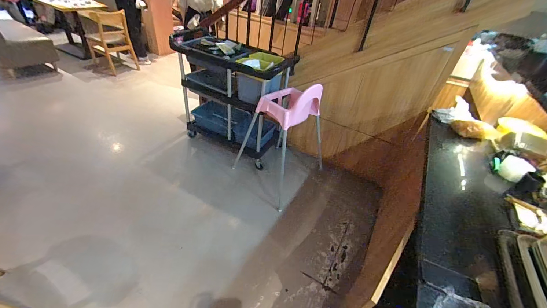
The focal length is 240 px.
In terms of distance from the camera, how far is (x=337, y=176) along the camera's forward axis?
2199 millimetres

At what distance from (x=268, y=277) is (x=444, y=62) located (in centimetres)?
175.7

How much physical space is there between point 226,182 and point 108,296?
1098 mm

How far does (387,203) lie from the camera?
180.8cm

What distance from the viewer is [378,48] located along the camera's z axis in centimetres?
168.7

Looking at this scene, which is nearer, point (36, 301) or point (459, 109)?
point (36, 301)

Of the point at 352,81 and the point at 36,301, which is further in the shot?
the point at 352,81

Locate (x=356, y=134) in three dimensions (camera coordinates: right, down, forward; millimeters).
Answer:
(717, -173, 2065)

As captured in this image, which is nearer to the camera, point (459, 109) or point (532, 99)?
point (532, 99)

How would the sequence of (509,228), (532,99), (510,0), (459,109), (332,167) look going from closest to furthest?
(509,228), (510,0), (532,99), (459,109), (332,167)

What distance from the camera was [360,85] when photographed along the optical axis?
73.89 inches

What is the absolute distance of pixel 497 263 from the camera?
80.9 centimetres

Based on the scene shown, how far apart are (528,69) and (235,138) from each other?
2.11m

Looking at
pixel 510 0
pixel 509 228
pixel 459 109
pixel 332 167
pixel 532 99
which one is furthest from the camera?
pixel 332 167

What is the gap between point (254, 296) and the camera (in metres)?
1.38

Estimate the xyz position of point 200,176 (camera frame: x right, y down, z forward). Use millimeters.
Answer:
(-695, 215, 2272)

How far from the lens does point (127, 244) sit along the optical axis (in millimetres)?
1531

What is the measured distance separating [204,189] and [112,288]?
1.00 meters

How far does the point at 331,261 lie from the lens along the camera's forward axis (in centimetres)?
162.2

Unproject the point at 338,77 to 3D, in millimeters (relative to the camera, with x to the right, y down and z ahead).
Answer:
(530, -619, 1926)

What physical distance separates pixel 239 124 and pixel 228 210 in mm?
836

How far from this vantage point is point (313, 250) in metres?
1.65

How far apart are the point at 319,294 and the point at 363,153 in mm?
1170
